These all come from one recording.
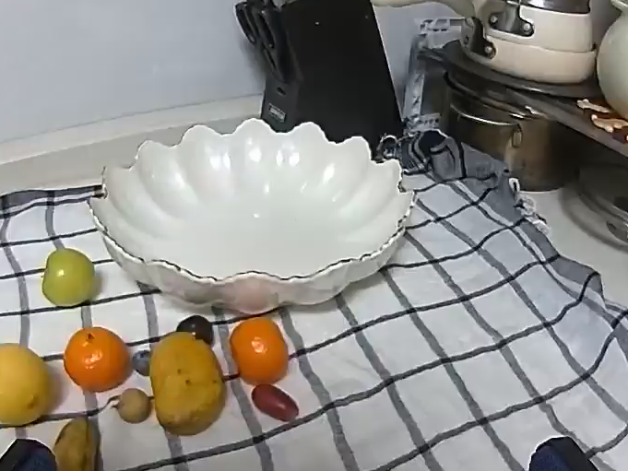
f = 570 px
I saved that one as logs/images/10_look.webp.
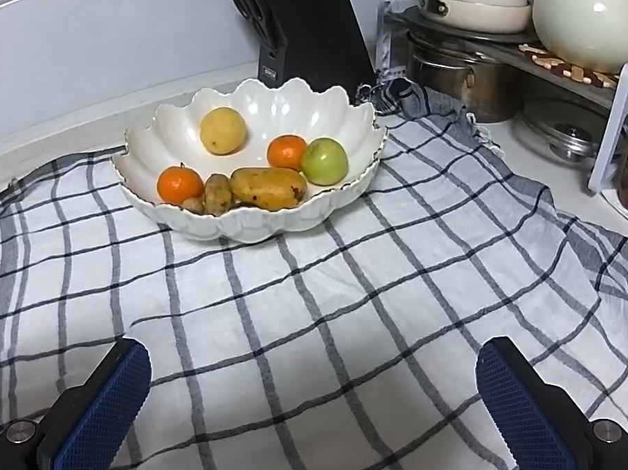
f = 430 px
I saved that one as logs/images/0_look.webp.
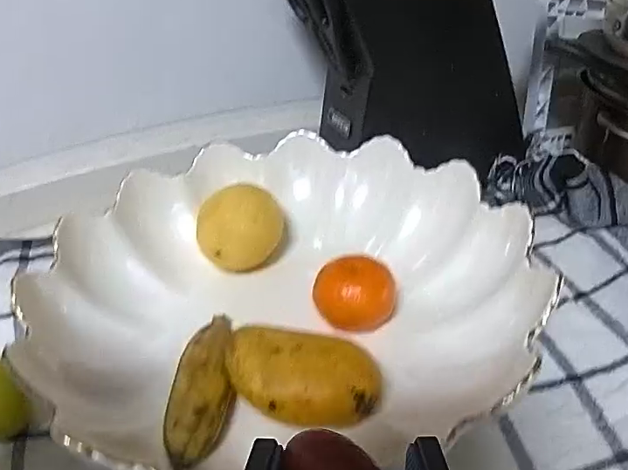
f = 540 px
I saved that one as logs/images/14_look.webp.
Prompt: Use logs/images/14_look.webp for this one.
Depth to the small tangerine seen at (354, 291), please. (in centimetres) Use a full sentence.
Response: As far as I can tell, the small tangerine seen at (354, 291) is 29.3 cm from the camera.

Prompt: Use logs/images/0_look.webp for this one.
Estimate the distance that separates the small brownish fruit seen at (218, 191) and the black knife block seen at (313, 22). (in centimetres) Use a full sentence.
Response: A string stretched from the small brownish fruit seen at (218, 191) to the black knife block seen at (313, 22) would measure 26.6 cm.

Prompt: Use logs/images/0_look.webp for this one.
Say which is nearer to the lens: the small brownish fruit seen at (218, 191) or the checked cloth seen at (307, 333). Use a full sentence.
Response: The small brownish fruit seen at (218, 191) and the checked cloth seen at (307, 333) differ in depth, and the closer of them is the checked cloth.

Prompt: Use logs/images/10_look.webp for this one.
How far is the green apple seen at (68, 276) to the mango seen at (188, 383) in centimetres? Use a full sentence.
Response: Between the green apple seen at (68, 276) and the mango seen at (188, 383), the distance is 15.9 cm.

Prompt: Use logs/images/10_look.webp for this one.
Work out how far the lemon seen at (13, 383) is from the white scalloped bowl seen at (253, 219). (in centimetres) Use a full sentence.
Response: The 3D distance between the lemon seen at (13, 383) and the white scalloped bowl seen at (253, 219) comes to 30.2 cm.

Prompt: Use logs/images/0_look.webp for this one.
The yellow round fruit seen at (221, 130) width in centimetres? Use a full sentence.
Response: A grasp on the yellow round fruit seen at (221, 130) requires a jaw opening of about 5.8 cm.

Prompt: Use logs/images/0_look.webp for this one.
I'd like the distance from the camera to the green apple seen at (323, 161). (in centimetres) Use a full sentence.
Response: Seen from the camera, the green apple seen at (323, 161) lies at a depth of 43.1 cm.

